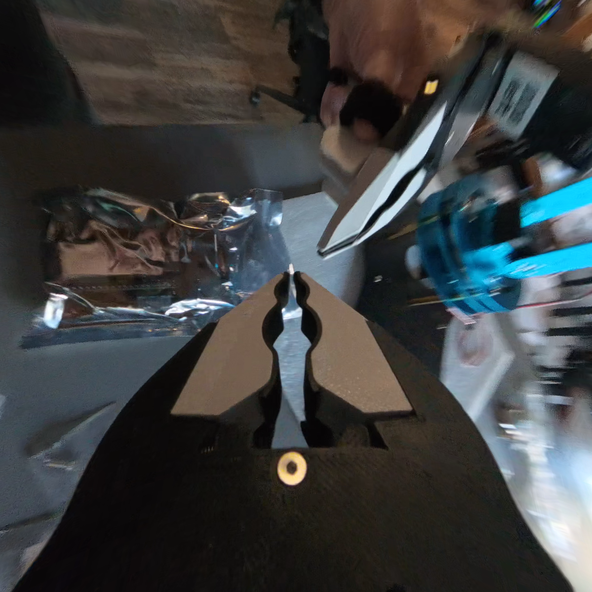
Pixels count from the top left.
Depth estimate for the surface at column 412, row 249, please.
The surface at column 412, row 249 sits about 0.269 metres away.
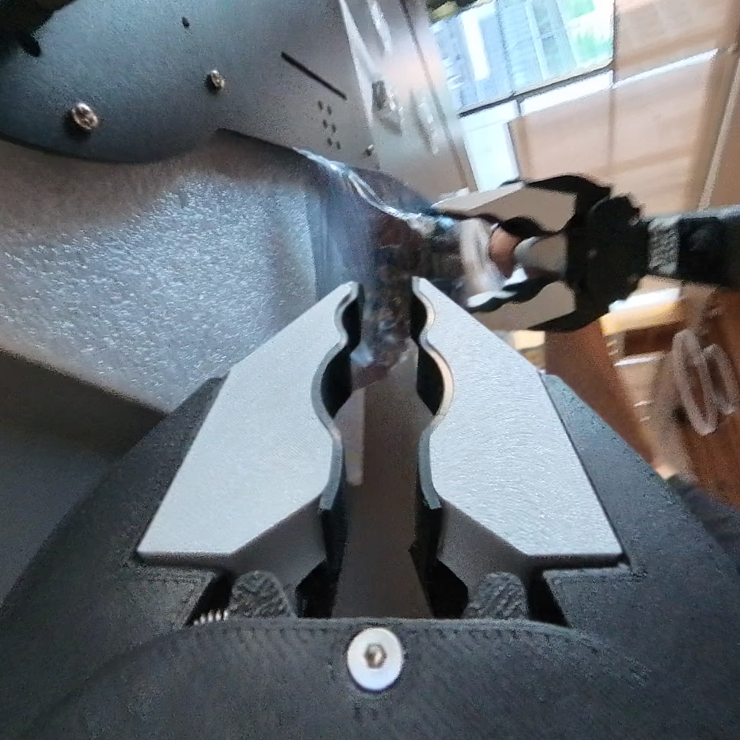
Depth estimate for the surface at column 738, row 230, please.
The surface at column 738, row 230 sits about 0.236 metres away.
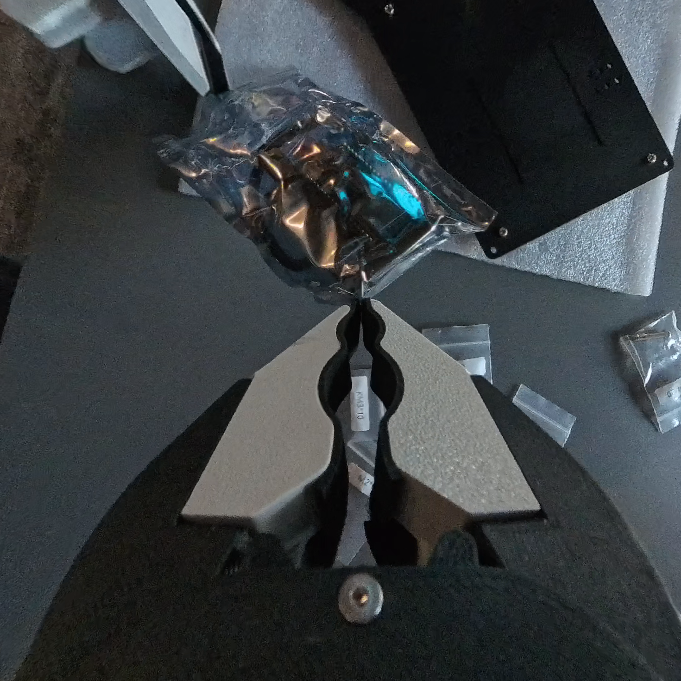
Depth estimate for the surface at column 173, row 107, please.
The surface at column 173, row 107 sits about 0.216 metres away.
